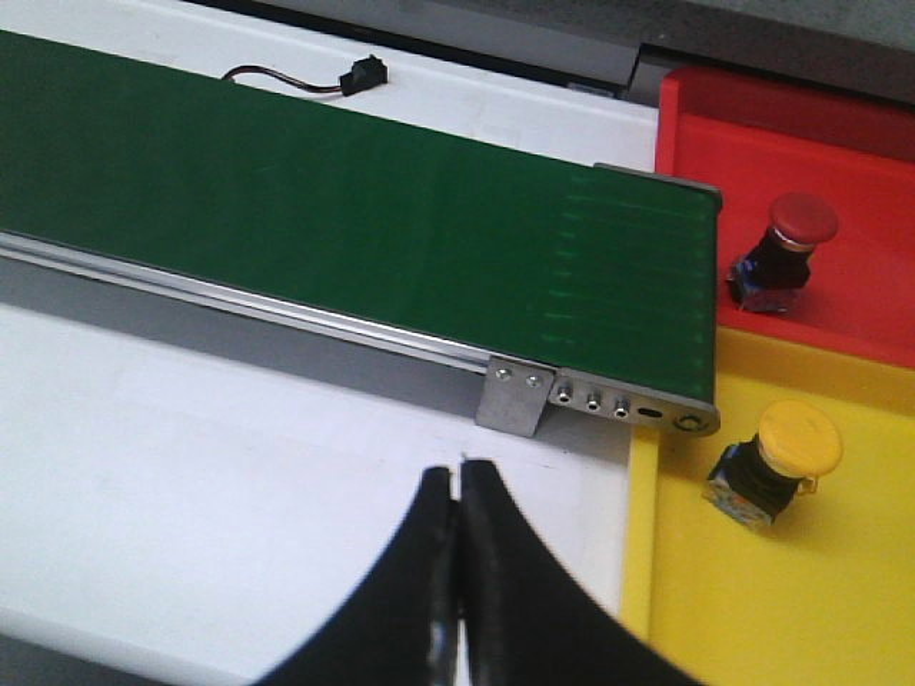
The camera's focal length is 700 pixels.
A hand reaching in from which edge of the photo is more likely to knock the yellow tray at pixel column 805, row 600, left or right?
right
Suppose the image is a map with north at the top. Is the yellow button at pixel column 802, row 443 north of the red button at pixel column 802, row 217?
no
